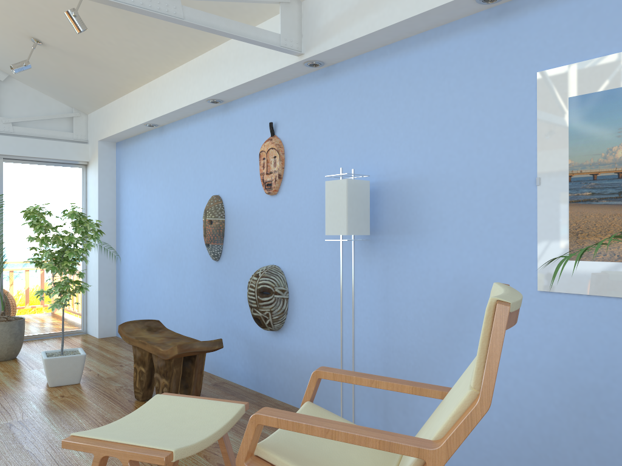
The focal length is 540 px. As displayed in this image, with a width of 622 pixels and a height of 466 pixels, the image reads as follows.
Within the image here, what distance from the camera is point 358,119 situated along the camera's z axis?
315cm

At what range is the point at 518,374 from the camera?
238 cm

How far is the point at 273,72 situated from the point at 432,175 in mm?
1355

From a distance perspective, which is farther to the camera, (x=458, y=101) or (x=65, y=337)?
(x=65, y=337)

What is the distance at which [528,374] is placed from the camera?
235cm

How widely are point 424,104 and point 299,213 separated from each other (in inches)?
45.7

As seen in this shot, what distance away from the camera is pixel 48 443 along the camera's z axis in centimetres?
297

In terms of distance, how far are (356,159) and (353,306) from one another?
0.85 meters

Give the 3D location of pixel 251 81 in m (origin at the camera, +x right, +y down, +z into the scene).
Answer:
(-0.41, -1.04, 3.68)

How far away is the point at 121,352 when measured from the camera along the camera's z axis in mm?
5258

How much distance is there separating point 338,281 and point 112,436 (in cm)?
165

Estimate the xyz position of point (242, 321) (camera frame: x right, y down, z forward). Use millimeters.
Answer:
(-520, 677, 4100)

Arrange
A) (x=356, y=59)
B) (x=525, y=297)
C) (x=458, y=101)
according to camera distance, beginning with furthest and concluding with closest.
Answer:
(x=356, y=59) > (x=458, y=101) > (x=525, y=297)

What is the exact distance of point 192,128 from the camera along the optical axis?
472cm

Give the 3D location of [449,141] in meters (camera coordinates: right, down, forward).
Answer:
(0.69, -0.45, 2.66)

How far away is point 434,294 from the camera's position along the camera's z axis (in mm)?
2732

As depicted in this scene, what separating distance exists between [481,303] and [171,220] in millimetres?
3305

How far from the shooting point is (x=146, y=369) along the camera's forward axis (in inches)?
144

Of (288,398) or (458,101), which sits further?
(288,398)

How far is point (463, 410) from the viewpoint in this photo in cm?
151

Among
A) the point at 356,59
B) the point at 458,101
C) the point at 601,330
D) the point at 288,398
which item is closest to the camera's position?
the point at 601,330

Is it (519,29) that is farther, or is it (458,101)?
(458,101)

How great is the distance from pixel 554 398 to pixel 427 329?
0.69 metres
